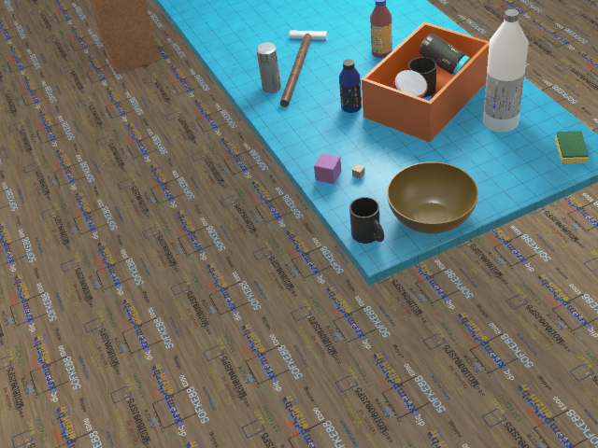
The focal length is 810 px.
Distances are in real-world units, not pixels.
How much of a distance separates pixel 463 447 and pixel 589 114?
168.8cm

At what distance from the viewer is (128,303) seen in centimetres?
294.1

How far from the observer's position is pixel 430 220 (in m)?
1.831

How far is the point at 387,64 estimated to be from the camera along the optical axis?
6.889 feet

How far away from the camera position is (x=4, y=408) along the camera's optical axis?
105.30 inches

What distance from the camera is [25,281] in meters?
3.068

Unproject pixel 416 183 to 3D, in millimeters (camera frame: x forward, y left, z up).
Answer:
(1878, -271, 94)

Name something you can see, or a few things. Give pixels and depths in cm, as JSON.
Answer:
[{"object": "sponge", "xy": [571, 147], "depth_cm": 192.7}, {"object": "hammer", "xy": [300, 60], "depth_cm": 229.1}]

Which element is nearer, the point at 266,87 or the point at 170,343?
the point at 266,87

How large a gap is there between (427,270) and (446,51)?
1.024 m

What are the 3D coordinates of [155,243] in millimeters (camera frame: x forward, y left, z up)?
(3145, 555, -74)

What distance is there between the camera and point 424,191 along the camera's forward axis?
6.171ft

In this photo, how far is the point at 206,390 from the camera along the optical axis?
2.647 meters

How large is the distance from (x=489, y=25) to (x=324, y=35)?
186.5 centimetres

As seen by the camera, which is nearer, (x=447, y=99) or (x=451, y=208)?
(x=451, y=208)

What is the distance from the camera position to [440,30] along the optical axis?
216.4 centimetres

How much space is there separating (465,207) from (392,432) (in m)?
0.944
